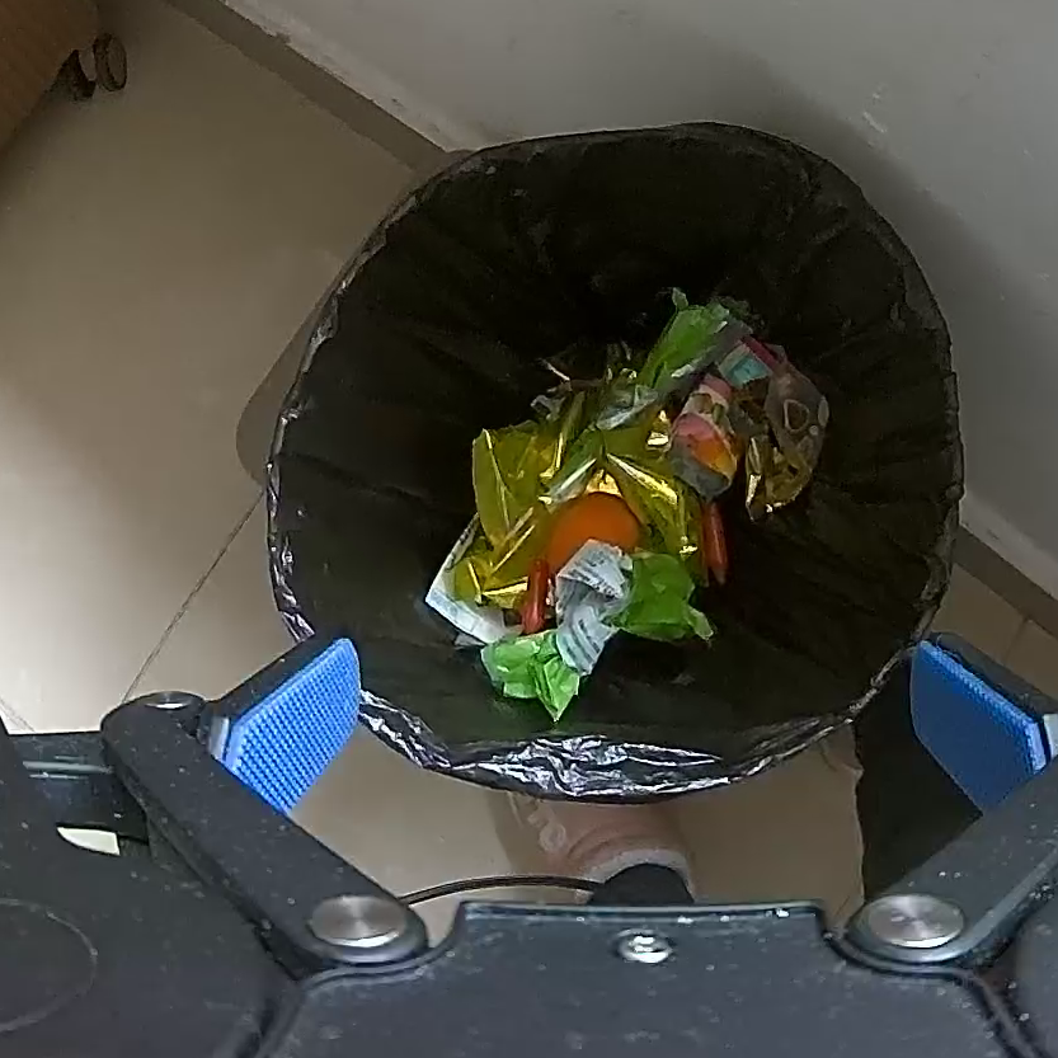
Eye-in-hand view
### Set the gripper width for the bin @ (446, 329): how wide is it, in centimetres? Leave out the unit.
29.9

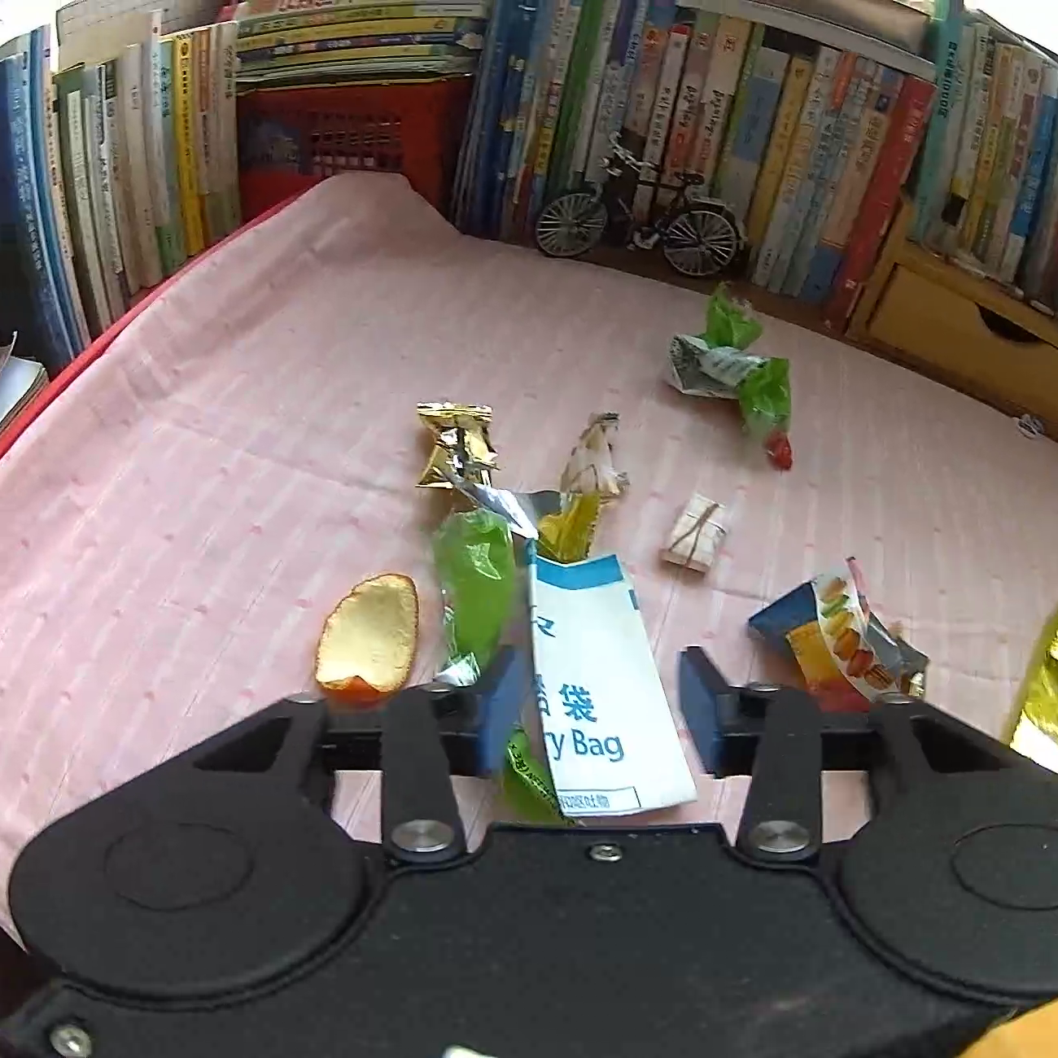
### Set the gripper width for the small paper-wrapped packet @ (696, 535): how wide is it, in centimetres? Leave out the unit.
2.6

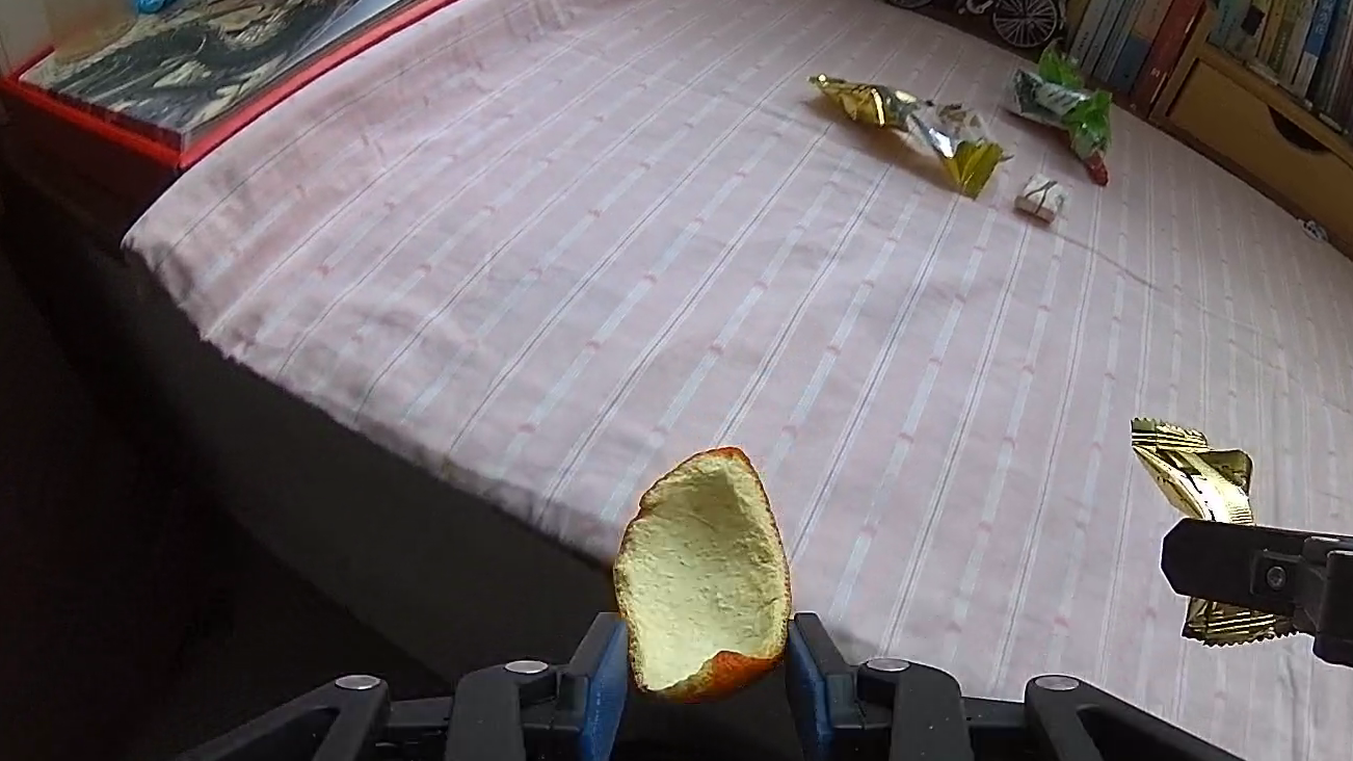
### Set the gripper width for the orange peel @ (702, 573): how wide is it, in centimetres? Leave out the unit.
3.8

